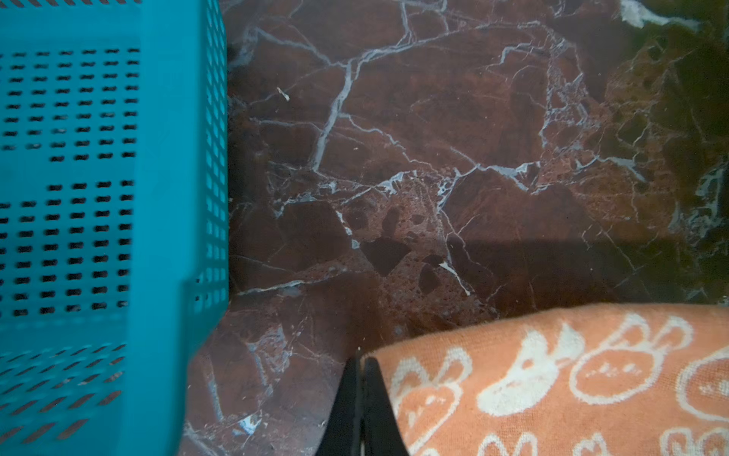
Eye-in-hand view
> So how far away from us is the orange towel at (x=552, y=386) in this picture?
143 millimetres
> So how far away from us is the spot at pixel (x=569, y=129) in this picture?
188 millimetres
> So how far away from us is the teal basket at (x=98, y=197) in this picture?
166 millimetres
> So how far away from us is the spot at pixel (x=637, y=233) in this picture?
180 millimetres
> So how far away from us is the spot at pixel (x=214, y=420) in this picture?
155 millimetres
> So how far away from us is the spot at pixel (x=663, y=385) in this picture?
147 millimetres
